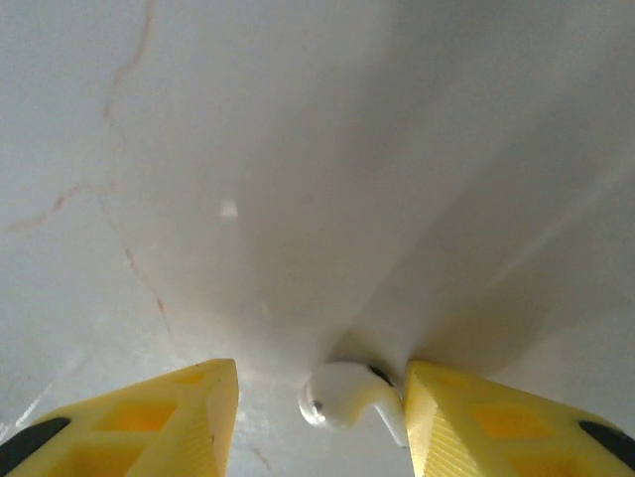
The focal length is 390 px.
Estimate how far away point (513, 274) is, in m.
0.069
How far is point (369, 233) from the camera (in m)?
0.073
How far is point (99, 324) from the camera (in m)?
0.117
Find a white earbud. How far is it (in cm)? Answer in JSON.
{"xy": [342, 397], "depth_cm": 9.0}
